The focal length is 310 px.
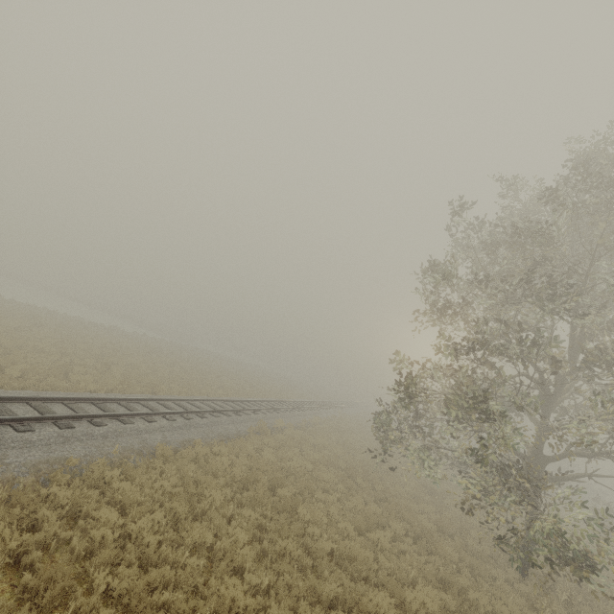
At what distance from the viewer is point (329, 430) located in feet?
81.7

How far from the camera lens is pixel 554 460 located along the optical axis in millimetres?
12695

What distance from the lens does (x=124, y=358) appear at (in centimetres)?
2258

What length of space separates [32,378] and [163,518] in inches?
401

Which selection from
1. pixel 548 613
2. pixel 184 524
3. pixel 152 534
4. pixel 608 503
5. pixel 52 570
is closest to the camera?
pixel 52 570

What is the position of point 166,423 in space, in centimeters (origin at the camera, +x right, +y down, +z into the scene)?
(-575, 477, 1255)

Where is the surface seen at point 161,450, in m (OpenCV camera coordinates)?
(-4.73, 4.67, 10.00)

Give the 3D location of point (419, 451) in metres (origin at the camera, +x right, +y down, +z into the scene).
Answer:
(4.85, 6.21, 13.20)

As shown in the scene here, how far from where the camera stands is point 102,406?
38.4 feet

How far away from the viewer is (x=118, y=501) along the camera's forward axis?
7410mm

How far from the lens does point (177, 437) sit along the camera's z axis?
12047 millimetres

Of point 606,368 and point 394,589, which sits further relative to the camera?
point 606,368

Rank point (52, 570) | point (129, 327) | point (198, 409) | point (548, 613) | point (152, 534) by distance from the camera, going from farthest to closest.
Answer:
point (129, 327)
point (198, 409)
point (548, 613)
point (152, 534)
point (52, 570)

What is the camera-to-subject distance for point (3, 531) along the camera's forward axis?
5168 mm

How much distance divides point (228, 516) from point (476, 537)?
431 inches

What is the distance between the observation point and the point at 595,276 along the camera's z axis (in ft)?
33.4

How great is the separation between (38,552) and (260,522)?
5284 millimetres

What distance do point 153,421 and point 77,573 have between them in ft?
22.6

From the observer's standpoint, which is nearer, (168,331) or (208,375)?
(208,375)

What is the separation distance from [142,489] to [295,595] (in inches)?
183

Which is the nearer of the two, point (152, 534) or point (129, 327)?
point (152, 534)

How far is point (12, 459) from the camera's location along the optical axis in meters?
7.22
